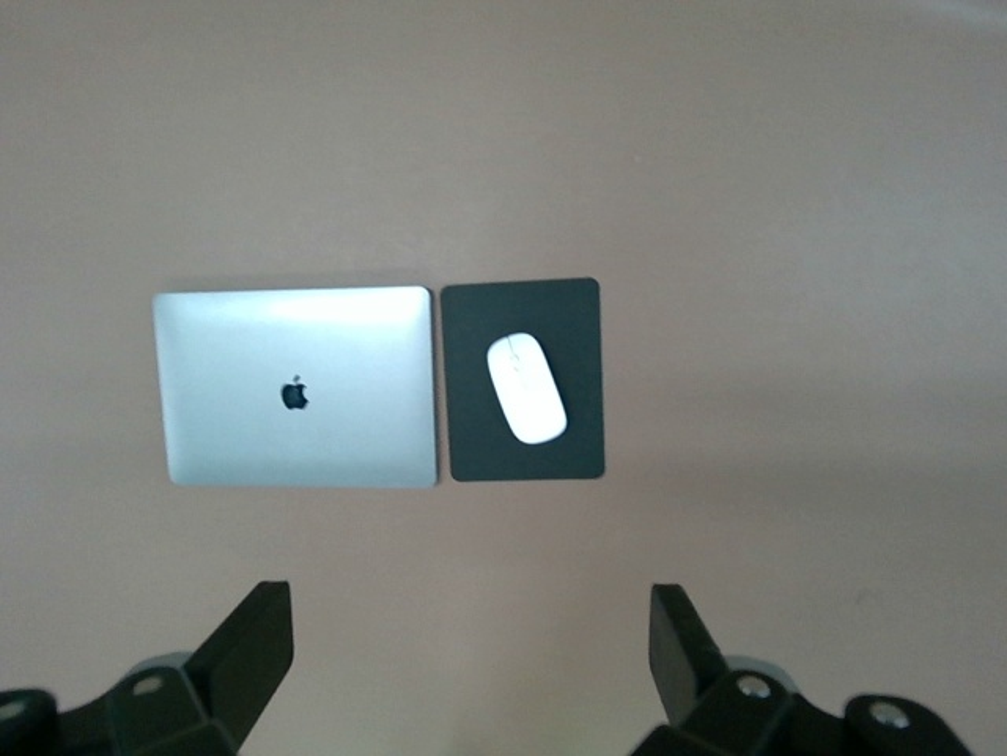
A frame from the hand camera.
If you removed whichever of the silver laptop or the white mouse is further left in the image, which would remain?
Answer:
the white mouse
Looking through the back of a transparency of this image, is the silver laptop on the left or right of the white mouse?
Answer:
right
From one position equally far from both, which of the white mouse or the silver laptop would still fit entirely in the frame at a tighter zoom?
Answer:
the white mouse
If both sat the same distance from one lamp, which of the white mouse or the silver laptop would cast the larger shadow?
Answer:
the silver laptop
